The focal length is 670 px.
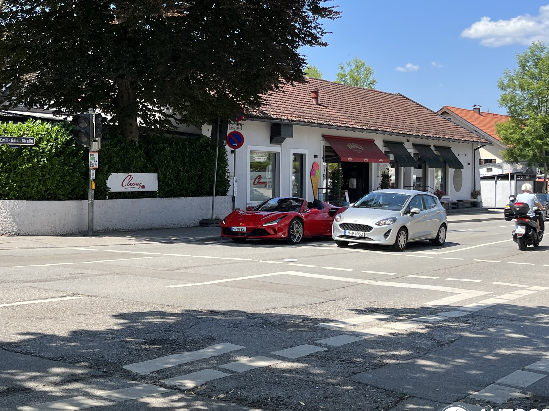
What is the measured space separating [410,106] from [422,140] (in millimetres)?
5427

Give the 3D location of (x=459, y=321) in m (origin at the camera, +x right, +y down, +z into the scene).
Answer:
(2.25, 1.42, 8.18)

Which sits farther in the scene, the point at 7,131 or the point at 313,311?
the point at 7,131

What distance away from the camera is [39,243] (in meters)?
17.4

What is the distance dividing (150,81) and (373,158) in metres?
18.6

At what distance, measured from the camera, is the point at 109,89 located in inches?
801

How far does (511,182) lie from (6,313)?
50142mm

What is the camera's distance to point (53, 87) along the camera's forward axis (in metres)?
19.2

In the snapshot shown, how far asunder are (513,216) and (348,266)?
715 centimetres

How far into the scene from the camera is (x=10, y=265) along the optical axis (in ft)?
41.4

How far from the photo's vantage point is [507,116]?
58533mm

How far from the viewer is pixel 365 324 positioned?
7.82 metres

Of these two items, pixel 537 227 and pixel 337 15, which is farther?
pixel 337 15

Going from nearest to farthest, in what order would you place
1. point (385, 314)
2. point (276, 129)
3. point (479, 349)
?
point (479, 349) < point (385, 314) < point (276, 129)

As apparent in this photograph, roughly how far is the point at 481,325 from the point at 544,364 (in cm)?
172

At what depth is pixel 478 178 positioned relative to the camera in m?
46.5

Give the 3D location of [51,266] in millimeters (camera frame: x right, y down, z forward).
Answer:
(-4243, 1156, 12627)

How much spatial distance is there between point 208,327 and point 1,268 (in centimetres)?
629

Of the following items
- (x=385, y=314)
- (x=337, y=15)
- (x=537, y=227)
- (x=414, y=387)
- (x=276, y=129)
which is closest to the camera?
(x=414, y=387)

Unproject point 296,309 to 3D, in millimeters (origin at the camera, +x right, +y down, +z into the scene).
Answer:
(283, 1352, 8683)

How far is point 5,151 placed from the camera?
19.1 metres

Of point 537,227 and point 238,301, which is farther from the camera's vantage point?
point 537,227

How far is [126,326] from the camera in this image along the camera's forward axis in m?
7.25
